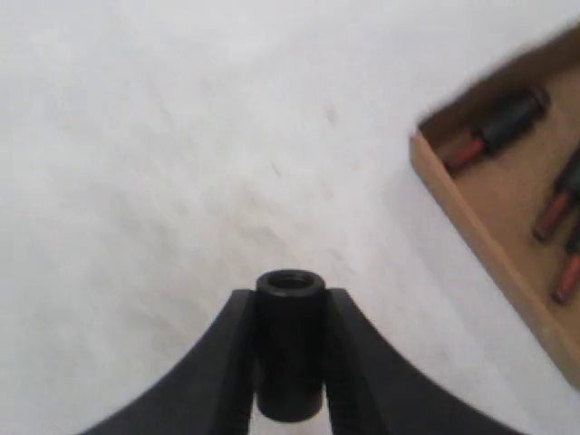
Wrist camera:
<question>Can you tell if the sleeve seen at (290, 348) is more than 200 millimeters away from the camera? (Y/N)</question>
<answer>N</answer>
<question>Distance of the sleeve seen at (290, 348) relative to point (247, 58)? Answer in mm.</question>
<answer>Close to 215 millimeters.</answer>
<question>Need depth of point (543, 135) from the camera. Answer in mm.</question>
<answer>It's roughly 260 millimeters from the lens.</answer>
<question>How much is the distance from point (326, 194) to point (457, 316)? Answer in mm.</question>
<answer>About 99 millimeters.</answer>
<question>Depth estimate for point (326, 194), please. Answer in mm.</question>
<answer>Estimated at 263 millimeters.</answer>
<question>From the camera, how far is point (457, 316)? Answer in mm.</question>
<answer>Point (457, 316) sits about 246 millimeters away.</answer>
